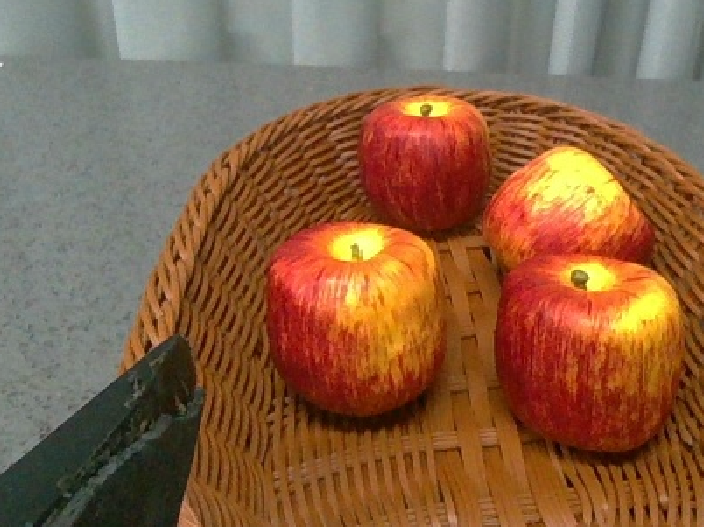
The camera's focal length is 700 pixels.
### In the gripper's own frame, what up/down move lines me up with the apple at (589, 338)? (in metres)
down: 0.087

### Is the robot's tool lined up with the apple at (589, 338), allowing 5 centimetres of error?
No

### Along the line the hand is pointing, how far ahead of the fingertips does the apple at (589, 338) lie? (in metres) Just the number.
0.095

